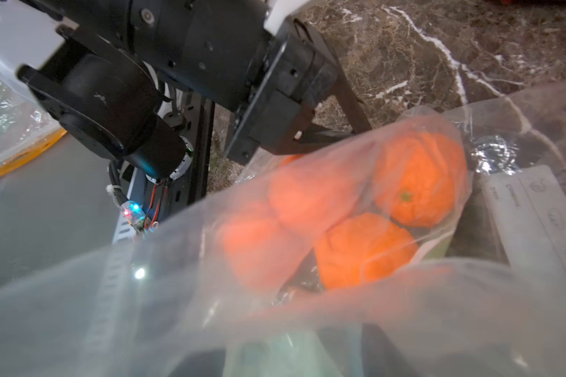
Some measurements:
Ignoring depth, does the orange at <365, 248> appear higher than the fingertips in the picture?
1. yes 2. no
1

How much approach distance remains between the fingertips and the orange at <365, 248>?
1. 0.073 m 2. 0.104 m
1

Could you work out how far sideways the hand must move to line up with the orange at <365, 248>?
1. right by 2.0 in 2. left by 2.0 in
1

